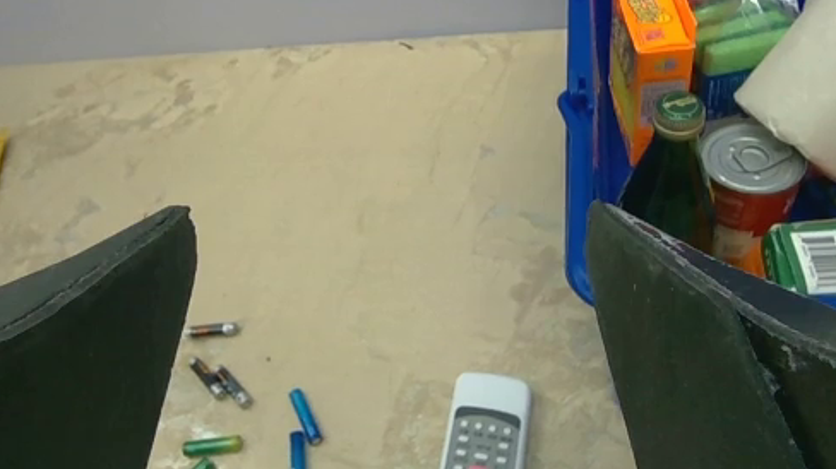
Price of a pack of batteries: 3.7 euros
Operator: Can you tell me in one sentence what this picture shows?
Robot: Two dark gripper fingers reach over a beige surface with scattered batteries and a pale remote control, beside a blue container full of groceries.
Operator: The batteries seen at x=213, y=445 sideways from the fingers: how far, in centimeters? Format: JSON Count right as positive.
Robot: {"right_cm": -13.1}
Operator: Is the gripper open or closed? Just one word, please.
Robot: Open
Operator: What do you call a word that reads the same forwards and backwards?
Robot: A word that reads the same in both directions is called a palindrome.
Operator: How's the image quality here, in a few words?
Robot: Fairly clear but slightly soft
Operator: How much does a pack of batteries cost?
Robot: A pack of batteries costs 3.7 euros.
